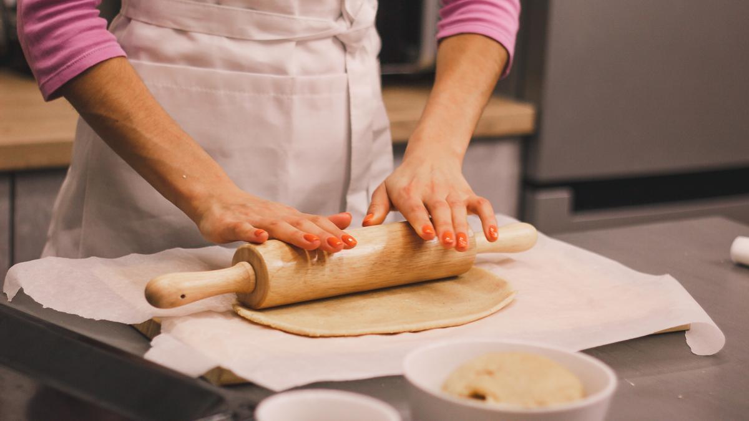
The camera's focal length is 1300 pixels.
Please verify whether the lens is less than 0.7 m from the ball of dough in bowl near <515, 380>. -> No
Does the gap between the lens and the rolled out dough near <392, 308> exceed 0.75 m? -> Yes
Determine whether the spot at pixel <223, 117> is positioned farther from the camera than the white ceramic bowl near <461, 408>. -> Yes
